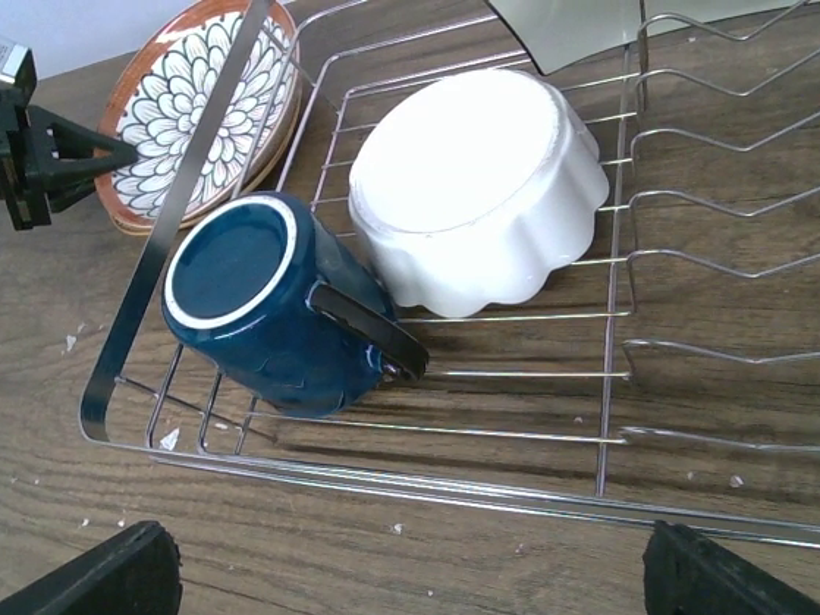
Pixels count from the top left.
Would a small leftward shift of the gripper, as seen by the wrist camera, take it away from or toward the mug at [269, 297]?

Toward

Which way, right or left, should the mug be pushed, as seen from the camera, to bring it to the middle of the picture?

Right

